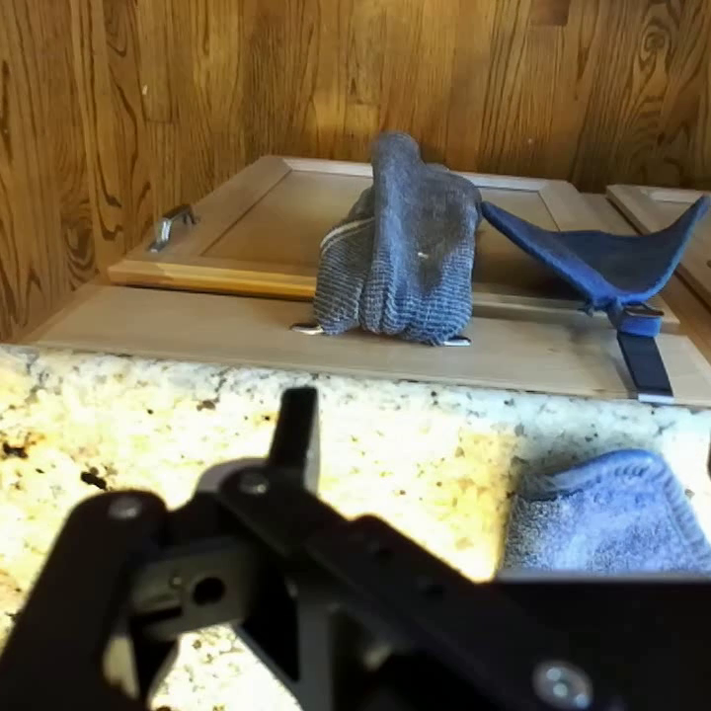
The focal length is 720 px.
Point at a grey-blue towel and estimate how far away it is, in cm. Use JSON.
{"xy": [398, 246], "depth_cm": 53.3}
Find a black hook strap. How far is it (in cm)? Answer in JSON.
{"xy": [644, 366], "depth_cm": 46.1}
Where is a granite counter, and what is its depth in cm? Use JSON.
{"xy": [73, 425], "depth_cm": 41.9}
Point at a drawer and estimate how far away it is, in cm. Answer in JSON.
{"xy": [211, 326], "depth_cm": 51.2}
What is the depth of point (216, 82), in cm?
124.1
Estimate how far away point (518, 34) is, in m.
1.165
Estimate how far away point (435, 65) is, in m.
1.197
